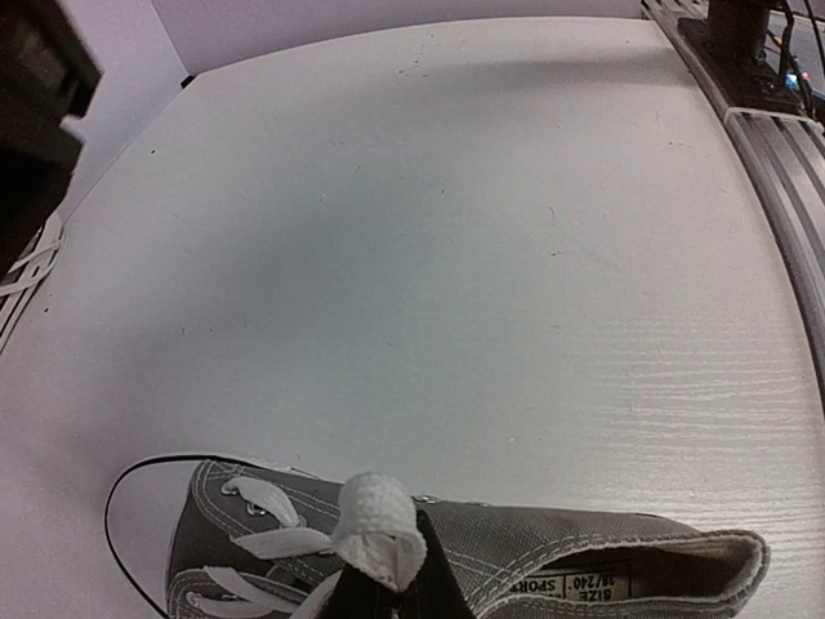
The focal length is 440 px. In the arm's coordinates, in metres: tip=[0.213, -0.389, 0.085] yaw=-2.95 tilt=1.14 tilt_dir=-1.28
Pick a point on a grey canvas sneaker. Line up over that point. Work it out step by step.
Grey canvas sneaker: at (554, 555)
Spot straight below the gripper: (450, 557)
Offset right in the image ≈ 0.036 m
Offset up in the image ≈ -0.009 m
Image right, in the arm's axes = (cos(yaw), sin(yaw)) = (cos(-2.95), sin(-2.95)) = (-0.982, -0.190)
Image up, in the arm's axes = (-sin(yaw), cos(yaw)) = (0.190, -0.982)
Move = offset right · image right + offset up · image up = 0.036 · (-0.982, -0.190) + (-0.009) · (0.190, -0.982) = (-0.037, 0.002) m
Goal = tip + move = (0.213, -0.389) + (-0.037, 0.002) = (0.176, -0.387) m
Length of the move = √((-0.037)² + 0.002²) = 0.037 m
Already lined up (within 0.02 m)? 0.037 ≥ 0.02, so no
